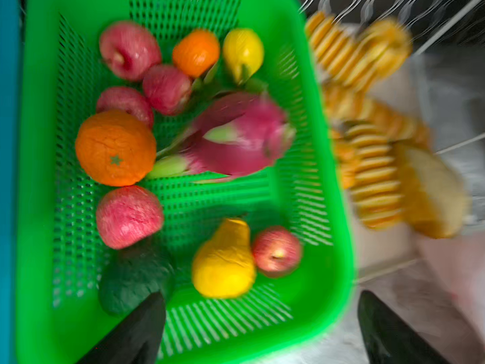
Measured from the fingertips, the green basket @ (38, 197) is nineteen centimetres away.
